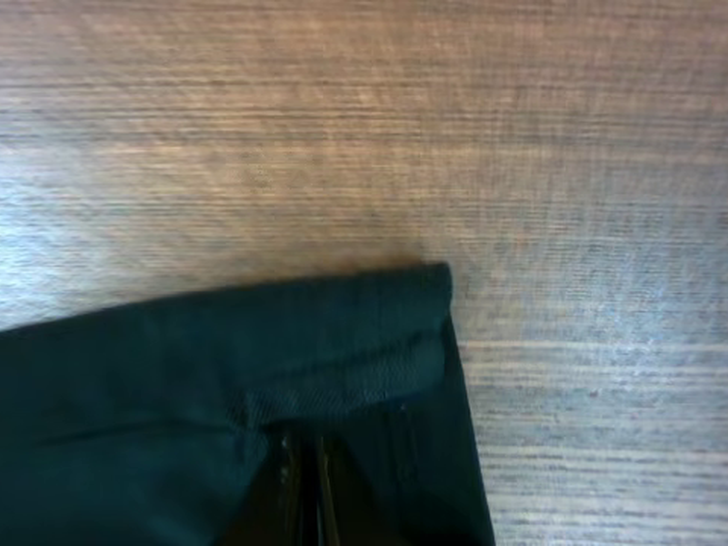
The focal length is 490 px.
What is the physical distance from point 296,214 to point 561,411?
7.8 cm

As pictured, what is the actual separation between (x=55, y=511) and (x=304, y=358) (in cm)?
7.0

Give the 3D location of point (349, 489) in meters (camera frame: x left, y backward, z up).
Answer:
(0.002, -0.067, -0.030)

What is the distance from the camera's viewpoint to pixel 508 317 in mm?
118

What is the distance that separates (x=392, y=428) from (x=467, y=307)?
3.3 centimetres

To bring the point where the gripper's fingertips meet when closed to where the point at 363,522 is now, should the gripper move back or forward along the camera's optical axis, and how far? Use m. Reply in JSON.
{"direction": "back", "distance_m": 0.035}

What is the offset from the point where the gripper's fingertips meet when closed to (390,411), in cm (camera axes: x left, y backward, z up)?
(-1.5, -1.8, 0.3)

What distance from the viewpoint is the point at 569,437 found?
0.12 metres

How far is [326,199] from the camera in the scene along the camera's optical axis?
11.1 centimetres

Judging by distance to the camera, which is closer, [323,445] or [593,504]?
[323,445]

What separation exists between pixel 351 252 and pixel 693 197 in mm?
80

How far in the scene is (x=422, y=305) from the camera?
11.1 centimetres

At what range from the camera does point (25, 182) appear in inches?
4.05

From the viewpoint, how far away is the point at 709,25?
117 mm

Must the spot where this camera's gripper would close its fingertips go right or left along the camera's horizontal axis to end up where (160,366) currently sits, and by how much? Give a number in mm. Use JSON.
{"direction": "left", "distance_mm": 37}

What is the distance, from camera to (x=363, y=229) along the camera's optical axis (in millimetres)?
112

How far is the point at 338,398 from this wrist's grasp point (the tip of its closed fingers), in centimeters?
1.7

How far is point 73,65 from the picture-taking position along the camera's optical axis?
0.334 feet

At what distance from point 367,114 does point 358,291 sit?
40 mm

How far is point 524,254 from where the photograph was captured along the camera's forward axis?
117 millimetres

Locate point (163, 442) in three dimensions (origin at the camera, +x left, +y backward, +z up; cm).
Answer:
(4.6, -10.9, -3.9)

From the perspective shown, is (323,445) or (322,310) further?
(322,310)

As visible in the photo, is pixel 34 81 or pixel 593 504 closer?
pixel 34 81

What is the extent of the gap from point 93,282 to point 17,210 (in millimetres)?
23

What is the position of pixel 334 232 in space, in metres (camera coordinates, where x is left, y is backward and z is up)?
(0.007, -0.112, 0.009)
